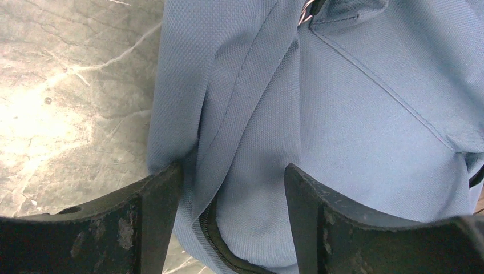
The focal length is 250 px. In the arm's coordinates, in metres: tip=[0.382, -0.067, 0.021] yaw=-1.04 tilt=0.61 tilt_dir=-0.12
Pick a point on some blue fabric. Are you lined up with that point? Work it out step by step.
Blue fabric: at (343, 95)
Spot straight below the gripper: (231, 167)
Offset right in the picture ≈ 0.083 m
Offset up in the picture ≈ 0.037 m
Picture right, in the arm's axes = (cos(yaw), sin(yaw)) = (cos(-1.04), sin(-1.04)) = (0.506, -0.862)
Picture up, in the arm's axes = (-sin(yaw), cos(yaw)) = (0.862, 0.506)
Move = offset right * picture right + offset up * picture up = 0.083 * (0.506, -0.862) + 0.037 * (0.862, 0.506) = (0.074, -0.053) m
Goal = tip + move = (0.382, -0.067) + (0.074, -0.053) = (0.456, -0.120) m
Length of the move = sqrt(0.074^2 + (-0.053)^2) = 0.091 m
Lined up (within 0.02 m)? 0.091 >= 0.02, so no
